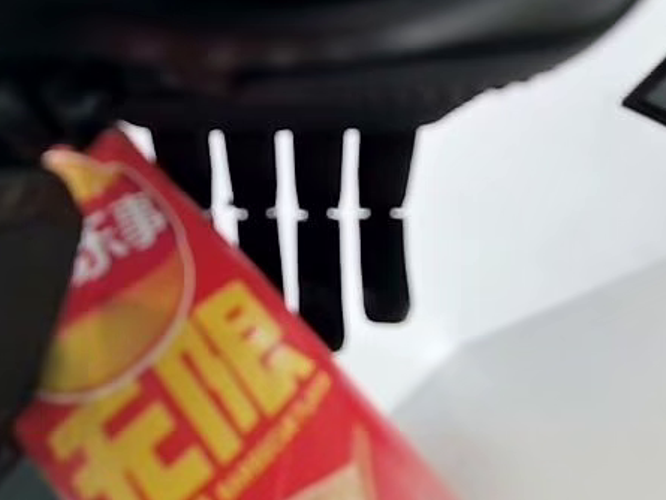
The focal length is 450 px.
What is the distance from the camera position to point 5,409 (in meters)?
0.071

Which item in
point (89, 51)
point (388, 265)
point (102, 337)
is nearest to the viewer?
point (89, 51)

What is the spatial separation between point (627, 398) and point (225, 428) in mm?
418

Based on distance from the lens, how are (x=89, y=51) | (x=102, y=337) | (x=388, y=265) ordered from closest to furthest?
(x=89, y=51)
(x=102, y=337)
(x=388, y=265)

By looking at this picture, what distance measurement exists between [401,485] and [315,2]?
8.9cm

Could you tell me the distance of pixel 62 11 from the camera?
48 mm

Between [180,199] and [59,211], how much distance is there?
0.025 m

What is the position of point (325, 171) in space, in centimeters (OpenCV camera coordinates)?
(-0.2, -1.9, 11.0)

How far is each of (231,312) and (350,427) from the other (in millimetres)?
34

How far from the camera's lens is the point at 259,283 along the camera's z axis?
0.290 feet

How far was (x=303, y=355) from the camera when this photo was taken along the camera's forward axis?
0.300 ft

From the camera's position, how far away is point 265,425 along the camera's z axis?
90 mm

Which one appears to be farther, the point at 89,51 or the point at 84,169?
the point at 84,169

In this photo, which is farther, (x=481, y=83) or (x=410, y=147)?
(x=410, y=147)

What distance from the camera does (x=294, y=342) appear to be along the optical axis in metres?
0.090

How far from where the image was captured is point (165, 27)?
0.050 meters

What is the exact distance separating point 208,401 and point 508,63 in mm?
74

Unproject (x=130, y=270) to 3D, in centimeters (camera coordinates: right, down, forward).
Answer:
(-3.8, 0.4, 8.2)

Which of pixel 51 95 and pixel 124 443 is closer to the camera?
pixel 51 95

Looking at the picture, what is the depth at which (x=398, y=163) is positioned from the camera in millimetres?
107

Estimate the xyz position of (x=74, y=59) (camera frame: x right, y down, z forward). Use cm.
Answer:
(-3.3, -2.4, 5.4)

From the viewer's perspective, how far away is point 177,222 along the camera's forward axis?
8.6 centimetres
